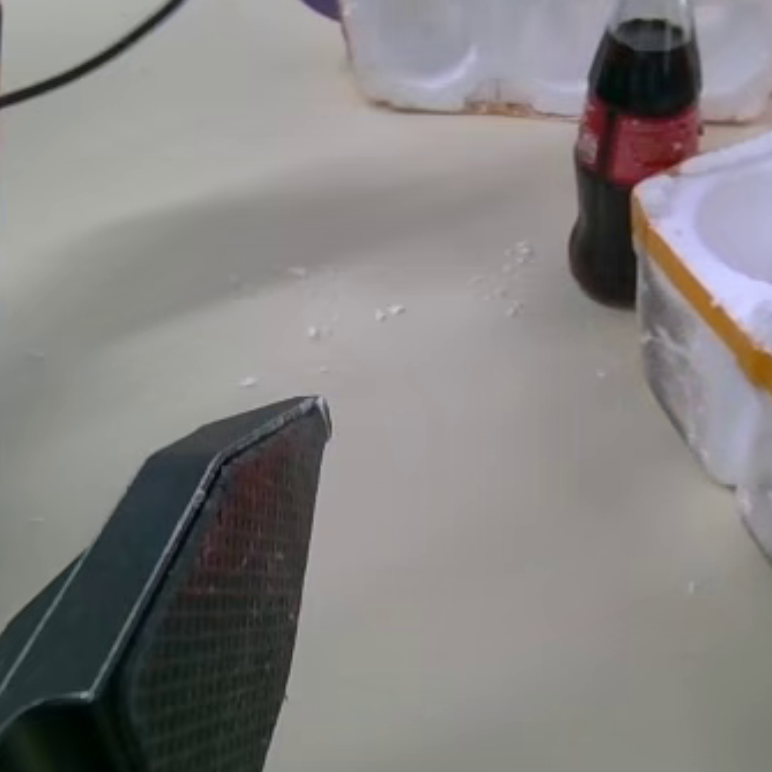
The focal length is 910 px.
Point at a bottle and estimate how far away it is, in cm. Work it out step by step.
Location: (644, 125)
Endpoints: (591, 95), (699, 118)
Apparent span = √((699 - 591)² + (118 - 95)²) = 110 px
Actual span ≈ 4.8 cm
Distance = focal length · actual span / apparent span = 910 · 4.8 / 110 = 39.7 cm
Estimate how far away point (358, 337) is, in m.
0.437
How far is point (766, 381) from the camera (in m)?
0.300
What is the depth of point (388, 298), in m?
0.457
